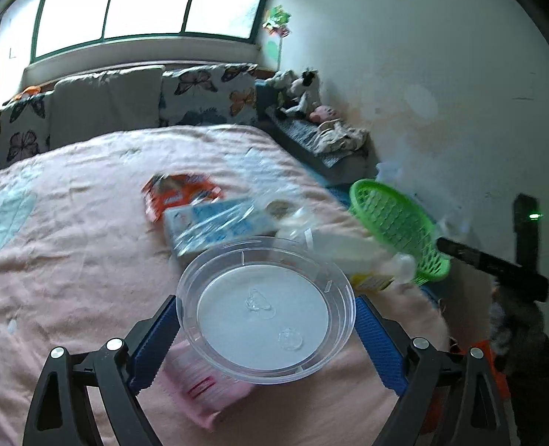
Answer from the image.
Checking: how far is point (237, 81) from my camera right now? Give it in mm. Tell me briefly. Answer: The range from the camera to point (237, 81) is 1060 mm.
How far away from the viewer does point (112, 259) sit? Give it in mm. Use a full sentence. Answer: From the viewpoint of this photo, point (112, 259) is 198 mm away.
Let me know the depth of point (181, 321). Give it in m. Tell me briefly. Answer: In camera coordinates, point (181, 321) has a depth of 0.099 m.
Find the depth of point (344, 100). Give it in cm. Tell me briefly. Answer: Point (344, 100) has a depth from the camera of 116.2 cm.
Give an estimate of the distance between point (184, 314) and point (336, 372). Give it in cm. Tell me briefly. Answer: The estimated distance from point (336, 372) to point (184, 314) is 15.4 cm.
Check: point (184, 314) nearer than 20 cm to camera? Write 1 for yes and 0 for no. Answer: 1
